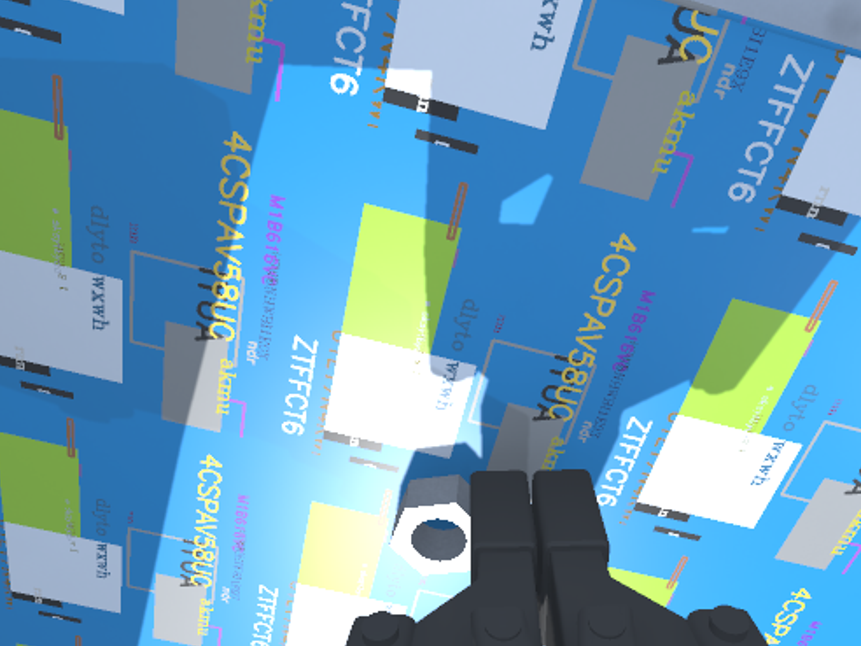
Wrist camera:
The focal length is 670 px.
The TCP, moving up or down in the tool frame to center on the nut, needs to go 1.0 centimetres down.
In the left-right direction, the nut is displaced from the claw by 1.8 centimetres left.
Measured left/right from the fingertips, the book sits 1.6 centimetres left.
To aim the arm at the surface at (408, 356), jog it 2.1 centimetres left and 2.7 centimetres up.
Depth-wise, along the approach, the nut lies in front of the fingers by 0.6 centimetres.
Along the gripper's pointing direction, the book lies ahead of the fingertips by 0.9 centimetres.
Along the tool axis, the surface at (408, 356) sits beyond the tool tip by 1.0 centimetres.
